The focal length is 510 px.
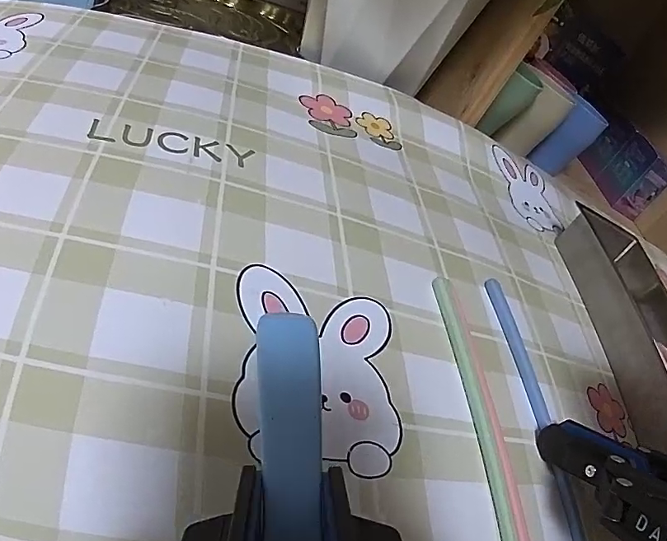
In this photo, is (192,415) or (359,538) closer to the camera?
(359,538)

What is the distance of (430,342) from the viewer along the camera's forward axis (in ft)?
0.794

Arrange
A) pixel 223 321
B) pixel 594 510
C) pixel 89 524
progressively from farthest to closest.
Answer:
pixel 594 510 → pixel 223 321 → pixel 89 524

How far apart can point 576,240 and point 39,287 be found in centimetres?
37.1

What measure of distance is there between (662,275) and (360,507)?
22.06 inches

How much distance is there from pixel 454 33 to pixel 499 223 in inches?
7.29

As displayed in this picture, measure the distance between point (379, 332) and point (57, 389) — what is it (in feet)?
0.462

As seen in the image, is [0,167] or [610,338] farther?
[610,338]

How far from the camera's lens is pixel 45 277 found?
0.560 feet

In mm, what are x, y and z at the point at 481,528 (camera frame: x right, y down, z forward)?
(63, 102, 182)

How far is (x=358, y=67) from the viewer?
43.6cm

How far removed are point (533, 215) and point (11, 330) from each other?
15.64 inches

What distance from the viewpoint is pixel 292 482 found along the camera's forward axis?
109mm

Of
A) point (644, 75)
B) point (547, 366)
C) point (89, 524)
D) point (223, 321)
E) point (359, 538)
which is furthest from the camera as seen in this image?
point (644, 75)

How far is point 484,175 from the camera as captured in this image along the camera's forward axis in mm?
414

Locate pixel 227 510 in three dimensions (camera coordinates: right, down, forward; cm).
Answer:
(-3.3, 7.5, 14.4)

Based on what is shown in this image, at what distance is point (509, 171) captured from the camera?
1.429ft

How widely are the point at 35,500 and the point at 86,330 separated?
0.213 ft

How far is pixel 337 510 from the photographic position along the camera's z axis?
0.308ft

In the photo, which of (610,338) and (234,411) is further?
(610,338)

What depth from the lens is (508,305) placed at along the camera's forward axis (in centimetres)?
28.8

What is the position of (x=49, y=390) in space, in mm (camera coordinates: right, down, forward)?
(-92, 37, 143)

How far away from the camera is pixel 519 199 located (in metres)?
0.424
